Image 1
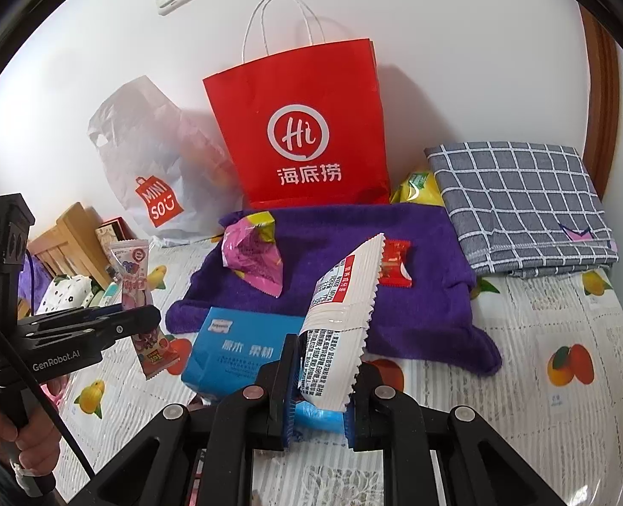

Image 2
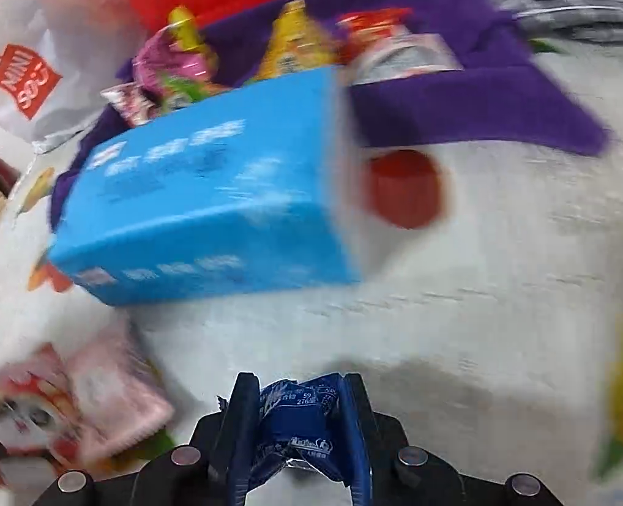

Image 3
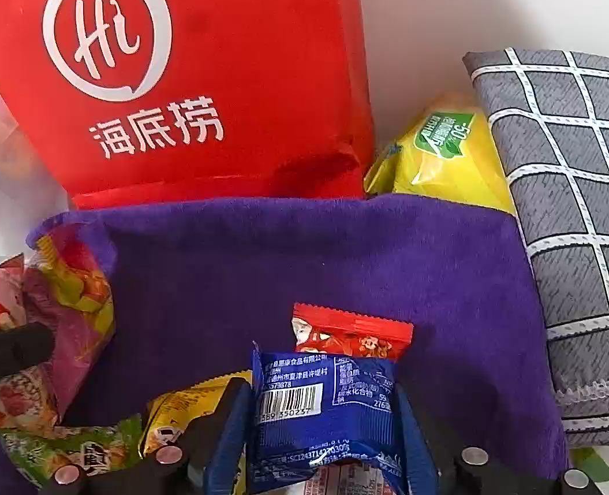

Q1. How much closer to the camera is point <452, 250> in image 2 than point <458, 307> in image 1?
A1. 6.9cm

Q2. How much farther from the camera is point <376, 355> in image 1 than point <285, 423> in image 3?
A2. 14.6cm

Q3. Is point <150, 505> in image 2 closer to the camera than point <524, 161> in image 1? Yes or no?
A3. Yes

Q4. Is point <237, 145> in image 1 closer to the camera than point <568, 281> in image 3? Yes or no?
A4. No

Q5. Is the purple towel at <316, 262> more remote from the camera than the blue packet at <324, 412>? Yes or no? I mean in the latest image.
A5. Yes

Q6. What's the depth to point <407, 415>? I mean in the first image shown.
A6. 5.8cm

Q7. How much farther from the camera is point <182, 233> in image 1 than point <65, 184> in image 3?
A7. 22.3cm

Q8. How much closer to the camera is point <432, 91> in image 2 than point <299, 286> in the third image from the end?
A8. 15.6cm

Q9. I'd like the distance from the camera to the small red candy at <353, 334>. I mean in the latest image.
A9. 15.0cm

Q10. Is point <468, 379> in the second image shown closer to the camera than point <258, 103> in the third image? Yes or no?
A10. Yes

